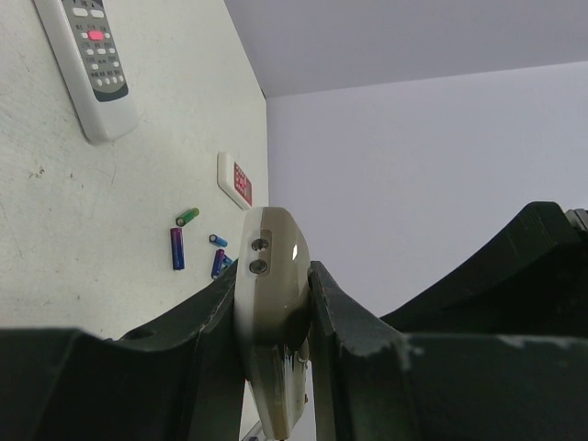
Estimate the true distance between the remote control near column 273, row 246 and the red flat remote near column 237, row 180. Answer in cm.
Approximately 45.5 cm
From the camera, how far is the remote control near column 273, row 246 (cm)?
Approximately 10.9 cm
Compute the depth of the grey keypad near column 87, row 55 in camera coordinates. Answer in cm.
Approximately 23.5 cm
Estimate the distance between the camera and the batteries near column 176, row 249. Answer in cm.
Approximately 36.3 cm
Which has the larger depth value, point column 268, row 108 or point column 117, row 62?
Point column 268, row 108
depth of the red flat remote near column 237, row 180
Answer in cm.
Approximately 55.0 cm
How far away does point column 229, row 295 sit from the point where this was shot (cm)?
Approximately 10.2 cm
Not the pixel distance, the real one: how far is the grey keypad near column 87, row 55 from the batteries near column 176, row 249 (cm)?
Approximately 18.8 cm
